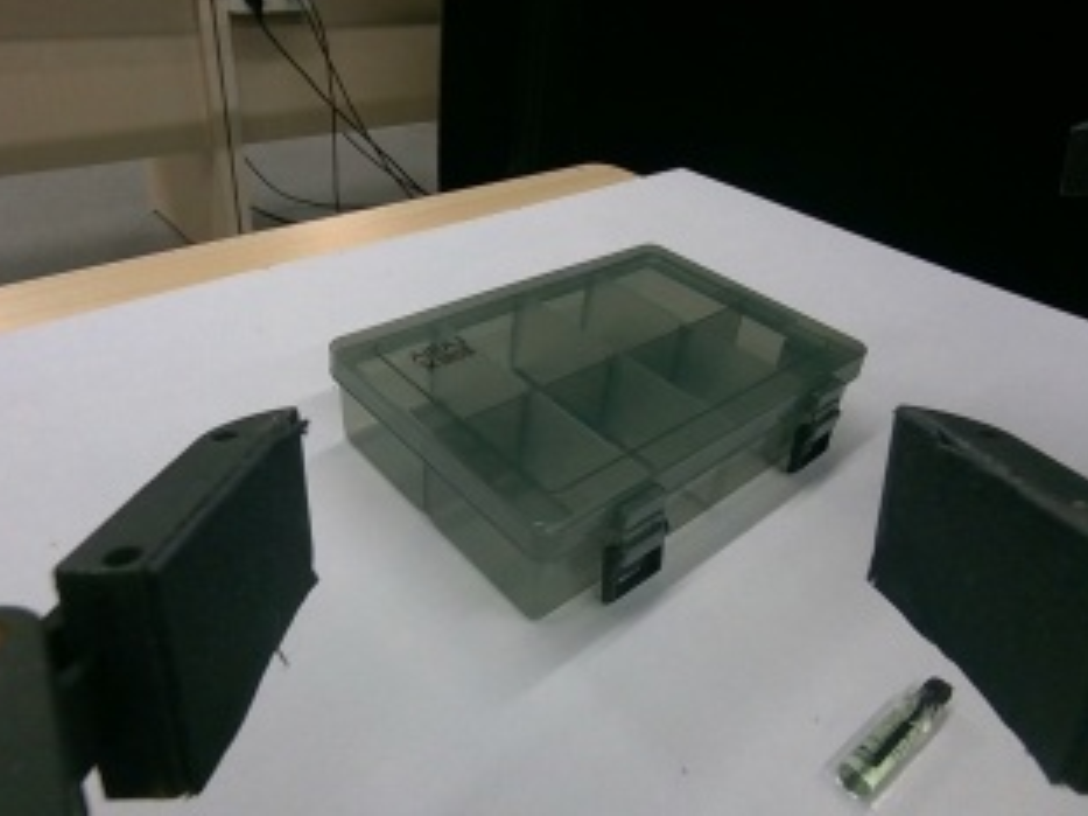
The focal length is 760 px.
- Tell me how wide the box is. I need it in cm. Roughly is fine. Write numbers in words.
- twenty-one centimetres
